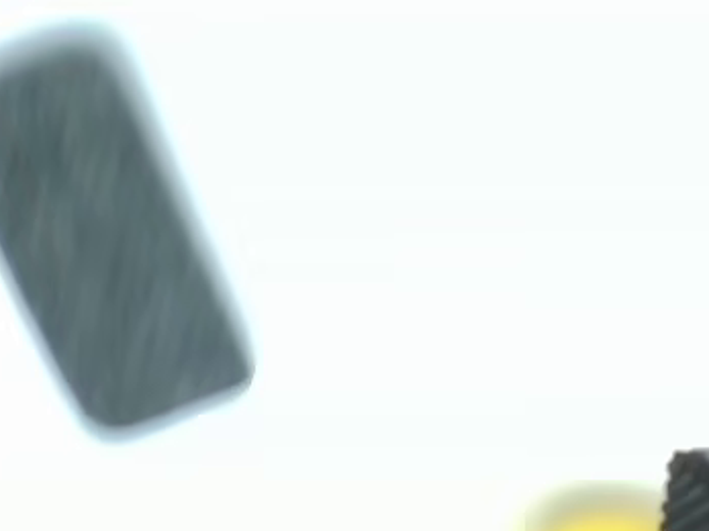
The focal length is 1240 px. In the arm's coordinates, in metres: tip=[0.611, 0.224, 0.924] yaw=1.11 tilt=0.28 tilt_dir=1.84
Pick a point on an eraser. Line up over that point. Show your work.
Eraser: pixel (90, 227)
Where the gripper would land: (126, 151)
Offset right in the picture ≈ -0.009 m
Offset up in the picture ≈ -0.019 m
Picture right, in the arm's axes = (cos(yaw), sin(yaw)) = (cos(1.11), sin(1.11)) = (0.445, 0.896)
Picture up, in the arm's axes = (-sin(yaw), cos(yaw)) = (-0.896, 0.445)
Move = offset right × picture right + offset up × picture up = -0.009 × (0.445, 0.896) + (-0.019) × (-0.896, 0.445) = (0.013, -0.017) m
Target = tip + move = (0.611, 0.224) + (0.013, -0.017) = (0.624, 0.207) m
Distance to move = √(0.013² + (-0.017)²) = 0.021 m
Already lined up (within 0.02 m)? 0.021 ≥ 0.02, so no
